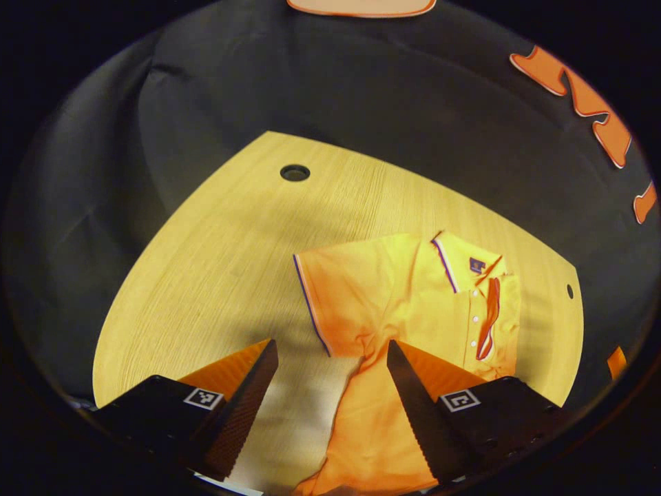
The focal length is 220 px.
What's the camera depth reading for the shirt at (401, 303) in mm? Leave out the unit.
277
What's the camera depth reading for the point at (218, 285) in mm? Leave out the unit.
252
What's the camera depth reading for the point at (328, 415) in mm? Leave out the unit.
182
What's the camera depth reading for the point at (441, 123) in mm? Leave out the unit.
322
